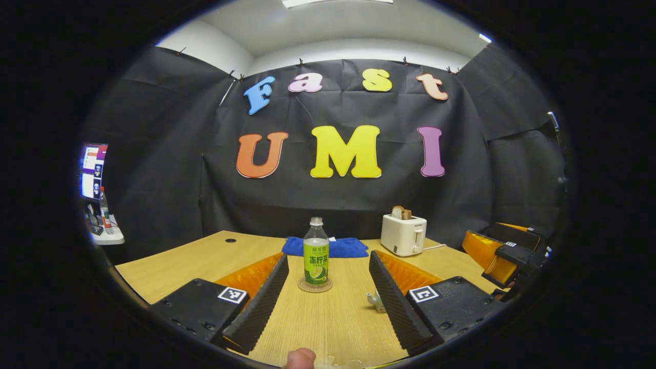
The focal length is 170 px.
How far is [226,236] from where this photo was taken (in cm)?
62.6

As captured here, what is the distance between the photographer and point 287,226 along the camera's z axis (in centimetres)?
73.4

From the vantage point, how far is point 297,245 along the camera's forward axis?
615 mm

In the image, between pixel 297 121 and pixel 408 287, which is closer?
pixel 408 287

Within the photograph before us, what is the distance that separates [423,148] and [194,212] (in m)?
1.268

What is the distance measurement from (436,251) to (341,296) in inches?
17.51

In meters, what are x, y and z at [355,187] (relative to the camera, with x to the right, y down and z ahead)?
(0.130, 0.003, 0.739)

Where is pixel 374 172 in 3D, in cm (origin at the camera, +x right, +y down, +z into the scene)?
(21.9, -7.3, 73.6)

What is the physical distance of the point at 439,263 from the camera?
388 millimetres

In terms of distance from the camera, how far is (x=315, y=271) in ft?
1.048

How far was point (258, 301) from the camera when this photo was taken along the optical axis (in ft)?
0.212

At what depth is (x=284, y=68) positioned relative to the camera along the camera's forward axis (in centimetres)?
84.7

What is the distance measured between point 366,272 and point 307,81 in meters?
1.128

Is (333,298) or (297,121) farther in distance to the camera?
(297,121)

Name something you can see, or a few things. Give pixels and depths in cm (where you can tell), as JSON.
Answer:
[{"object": "clear water bottle", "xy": [315, 251]}, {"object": "round coaster", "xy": [314, 288], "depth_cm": 32.2}, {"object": "wooden tabletop", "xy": [204, 256], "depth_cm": 38.2}]

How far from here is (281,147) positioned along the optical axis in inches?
30.24

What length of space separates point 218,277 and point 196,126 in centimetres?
93.1

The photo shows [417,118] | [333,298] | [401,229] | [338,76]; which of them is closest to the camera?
[333,298]
